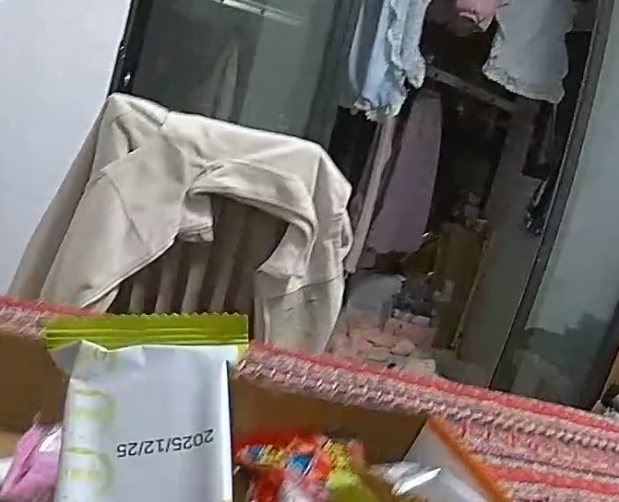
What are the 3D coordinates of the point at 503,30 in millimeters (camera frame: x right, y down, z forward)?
(943, -1044, 3056)

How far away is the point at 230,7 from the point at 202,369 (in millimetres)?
2089

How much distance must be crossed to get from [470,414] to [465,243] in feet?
11.648

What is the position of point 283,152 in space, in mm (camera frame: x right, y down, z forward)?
(-44, -186, 1296)

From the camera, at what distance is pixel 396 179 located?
3579 millimetres

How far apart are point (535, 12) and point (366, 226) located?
1386 mm

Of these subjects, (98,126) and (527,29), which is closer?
(98,126)

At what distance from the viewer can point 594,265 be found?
108.80 inches

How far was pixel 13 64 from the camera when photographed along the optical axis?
1.677 meters

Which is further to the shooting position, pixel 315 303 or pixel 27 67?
pixel 27 67

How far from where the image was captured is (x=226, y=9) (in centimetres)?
208.3

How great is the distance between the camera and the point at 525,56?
10.273 feet

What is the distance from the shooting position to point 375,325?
4.003m

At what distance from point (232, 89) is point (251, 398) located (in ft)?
5.979

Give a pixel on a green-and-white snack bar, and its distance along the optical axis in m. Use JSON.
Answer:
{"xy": [142, 492], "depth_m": 0.133}

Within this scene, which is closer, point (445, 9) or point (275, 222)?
point (275, 222)

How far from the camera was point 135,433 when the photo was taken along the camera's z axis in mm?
146

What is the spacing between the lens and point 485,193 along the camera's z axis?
14.073 ft
